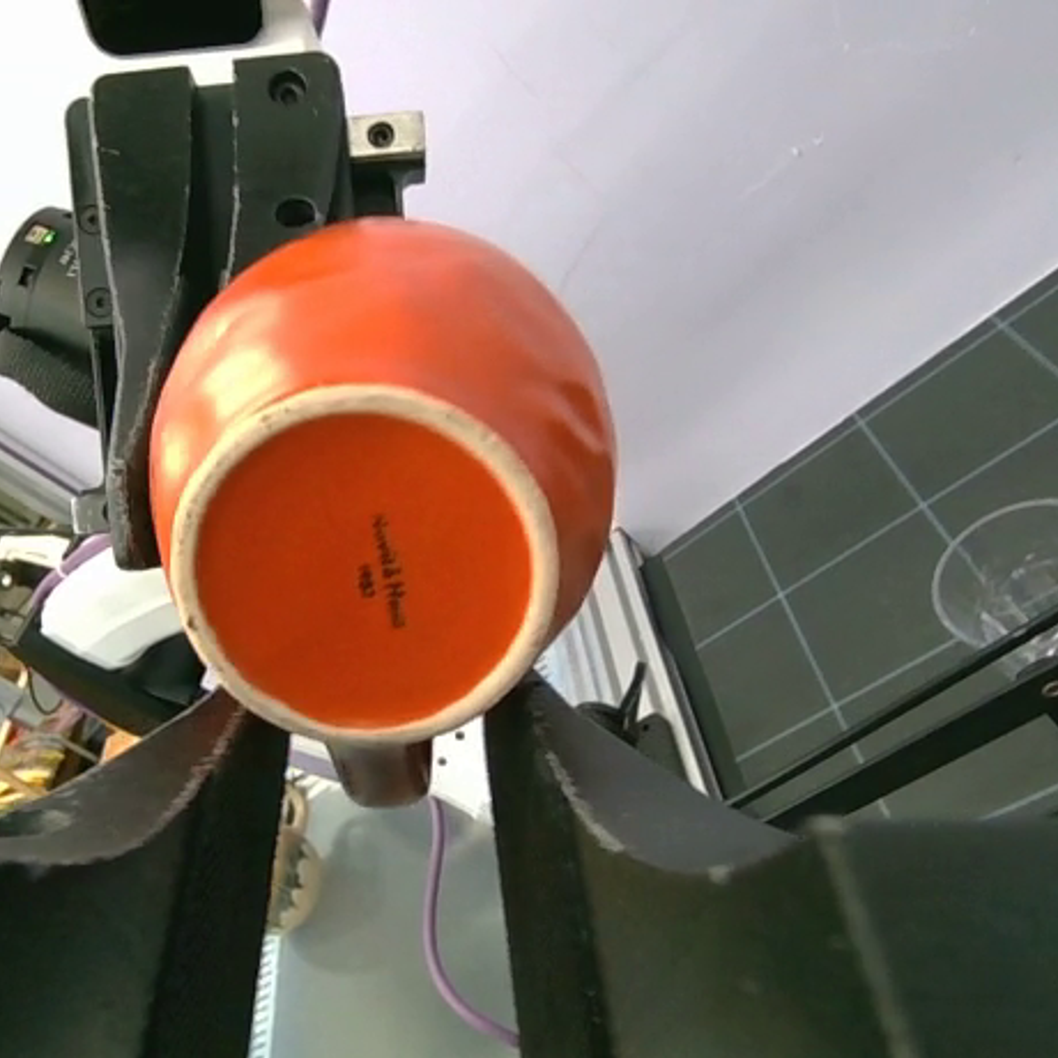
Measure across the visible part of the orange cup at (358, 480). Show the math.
True size ≈ 5.1 cm
Endpoints: (152, 480), (612, 480)
Size in pixels = 612 − 152 = 460 px
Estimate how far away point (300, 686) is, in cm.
9.3
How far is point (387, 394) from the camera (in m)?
0.080
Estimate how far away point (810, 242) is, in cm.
64.8
